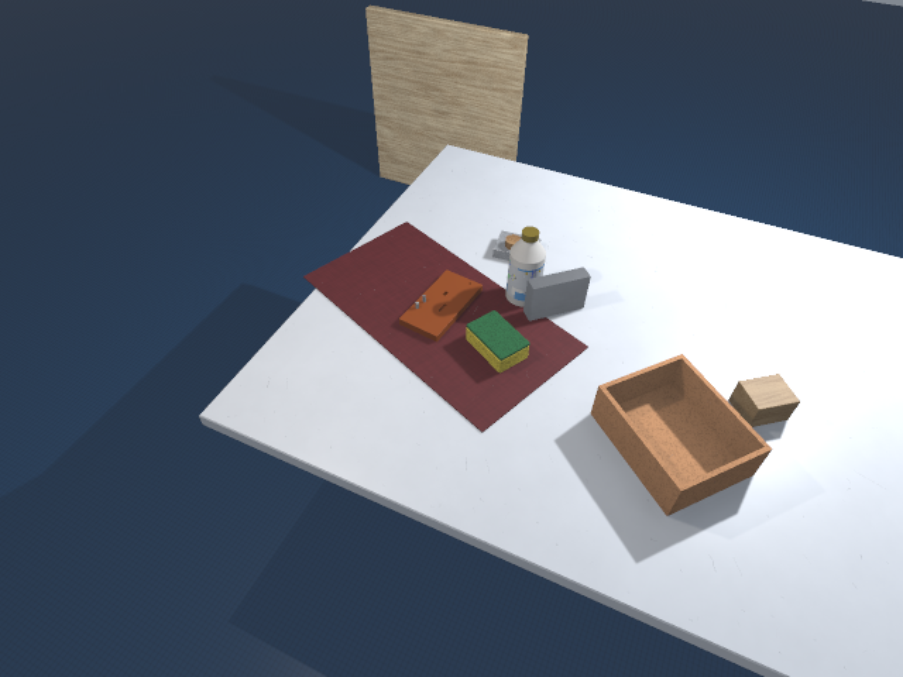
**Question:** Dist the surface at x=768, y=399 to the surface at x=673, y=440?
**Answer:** 0.158 meters.

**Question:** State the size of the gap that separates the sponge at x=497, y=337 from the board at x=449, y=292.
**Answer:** 0.039 meters.

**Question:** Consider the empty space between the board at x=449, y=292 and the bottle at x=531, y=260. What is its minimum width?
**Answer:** 0.045 meters.

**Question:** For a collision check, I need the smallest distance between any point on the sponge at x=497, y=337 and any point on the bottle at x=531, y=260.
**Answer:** 0.067 meters.

